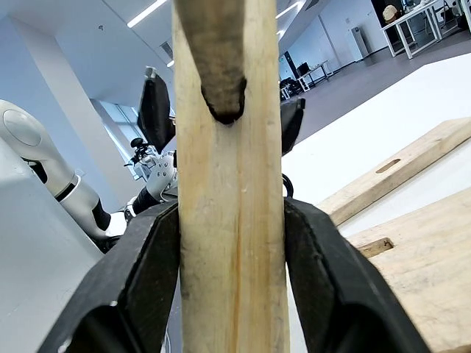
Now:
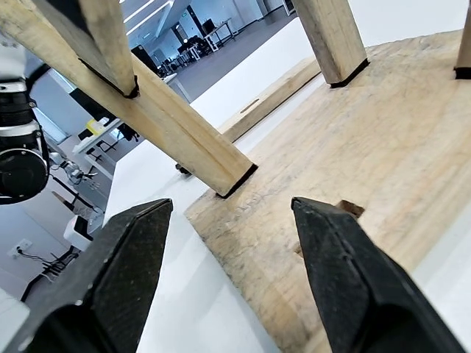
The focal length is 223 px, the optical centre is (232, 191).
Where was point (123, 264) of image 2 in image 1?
on the gripper
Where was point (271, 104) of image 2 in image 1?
[420, 166]
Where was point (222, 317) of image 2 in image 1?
out of view
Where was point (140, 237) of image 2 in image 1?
on the gripper
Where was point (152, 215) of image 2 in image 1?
on the gripper
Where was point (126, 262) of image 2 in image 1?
on the gripper
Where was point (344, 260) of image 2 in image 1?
on the gripper
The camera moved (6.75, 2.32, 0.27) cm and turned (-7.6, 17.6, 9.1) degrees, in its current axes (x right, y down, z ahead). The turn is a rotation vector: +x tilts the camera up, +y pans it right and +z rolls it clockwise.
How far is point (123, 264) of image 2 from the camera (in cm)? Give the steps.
Match in image 1: it moves with the camera, so can't triangulate
Depth by eye ~ 6.0 cm
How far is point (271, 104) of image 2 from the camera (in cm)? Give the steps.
Match in image 1: (420, 166)
Lens distortion: small
With the camera's turn undone = (420, 166) rotated by (7.6, -17.6, -9.1) degrees = (321, 122)
Parallax in x = 321 - 271 = 50 px
Pixels from centre = 321 - 232 = 89 px
Depth = (focal length * move right - pixels from centre * move ahead) / parallax = (223 * 6.75 - 89 * 0.27) / 50 = (1505.25 - 24.03) / 50 = 1481.22 / 50 = 29.6 cm
